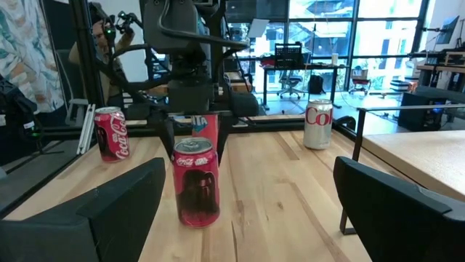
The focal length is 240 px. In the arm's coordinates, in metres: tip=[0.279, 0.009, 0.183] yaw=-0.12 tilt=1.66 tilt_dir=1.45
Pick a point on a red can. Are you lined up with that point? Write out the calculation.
Red can: at (196, 157)
Going straight down, the gripper lands: below the image
Offset right in the image ~ -0.062 m
Offset up in the image ~ 0.200 m
Image right, in the arm's axes = (cos(yaw), sin(yaw)) = (cos(-0.12), sin(-0.12)) = (0.993, -0.120)
Image up, in the arm's axes = (-sin(yaw), cos(yaw)) = (0.120, 0.993)
Move = offset right * image right + offset up * image up = -0.062 * (0.993, -0.120) + 0.200 * (0.120, 0.993) = (-0.038, 0.206) m
Goal = tip + move = (0.279, 0.009) + (-0.038, 0.206) = (0.241, 0.215) m
Length of the move = sqrt((-0.038)**2 + 0.206**2) = 0.209 m
Lined up (within 0.02 m)? 0.209 >= 0.02, so no
